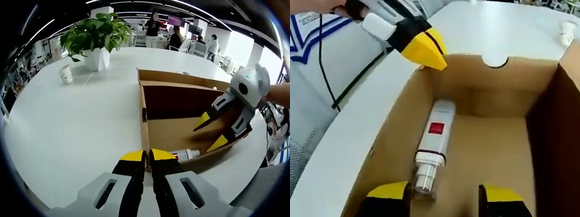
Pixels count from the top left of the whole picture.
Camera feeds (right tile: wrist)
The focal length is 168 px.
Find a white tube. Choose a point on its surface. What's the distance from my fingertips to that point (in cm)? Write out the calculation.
Where the fingertips would meet: pixel (458, 174), depth ~ 12.8 cm
White tube: pixel (431, 143), depth ~ 16.3 cm
Ahead = object depth - fingertip depth = 16.3 - 12.8 = 3.5 cm
Right of the fingertips ~ -2.4 cm
Down from the fingertips ~ -1.8 cm
Distance = sqrt(ahead**2 + right**2 + down**2) = sqrt(3.5**2 + (-2.4)**2 + (-1.8)**2) = 4.6 cm
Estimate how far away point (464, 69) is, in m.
0.180
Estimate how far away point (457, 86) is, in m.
0.195
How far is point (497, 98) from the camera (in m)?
0.196
